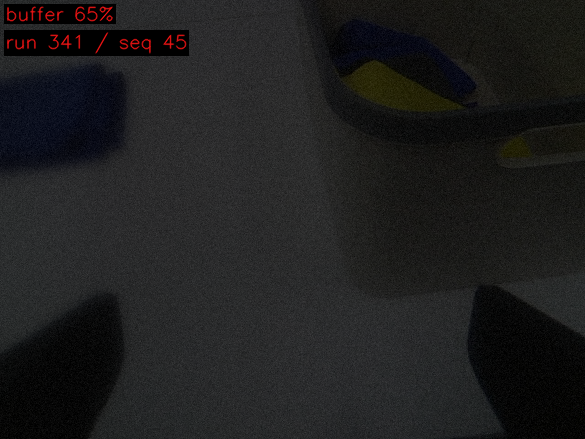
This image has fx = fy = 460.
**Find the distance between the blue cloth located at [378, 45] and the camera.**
Close to 547 mm.

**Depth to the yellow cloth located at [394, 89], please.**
Its depth is about 461 mm.

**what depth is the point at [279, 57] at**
Roughly 622 mm from the viewpoint.

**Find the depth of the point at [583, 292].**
Estimated at 386 mm.

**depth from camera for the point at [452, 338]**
Maybe 367 mm.

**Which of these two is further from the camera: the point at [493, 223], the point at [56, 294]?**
The point at [56, 294] is more distant.

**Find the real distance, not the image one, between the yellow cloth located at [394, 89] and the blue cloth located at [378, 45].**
They're about 113 mm apart.

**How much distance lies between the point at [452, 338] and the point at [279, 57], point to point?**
Approximately 424 mm.

